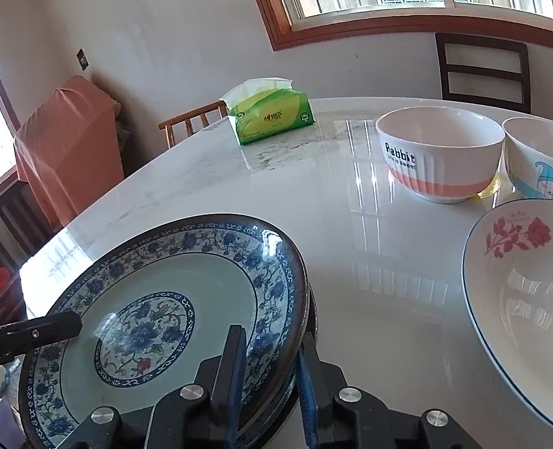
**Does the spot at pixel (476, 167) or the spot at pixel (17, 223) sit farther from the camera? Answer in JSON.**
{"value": "spot at pixel (17, 223)"}

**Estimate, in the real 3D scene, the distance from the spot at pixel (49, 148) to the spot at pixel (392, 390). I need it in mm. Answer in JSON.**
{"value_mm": 2375}

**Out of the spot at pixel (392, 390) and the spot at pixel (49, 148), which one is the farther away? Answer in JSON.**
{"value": "spot at pixel (49, 148)"}

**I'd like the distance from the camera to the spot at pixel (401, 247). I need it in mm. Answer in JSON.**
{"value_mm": 196}

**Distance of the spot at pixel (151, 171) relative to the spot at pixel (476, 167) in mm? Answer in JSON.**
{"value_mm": 553}

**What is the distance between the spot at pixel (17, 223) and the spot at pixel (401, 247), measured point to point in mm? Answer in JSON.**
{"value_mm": 2888}

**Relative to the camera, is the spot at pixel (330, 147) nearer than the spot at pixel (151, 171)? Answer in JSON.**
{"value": true}

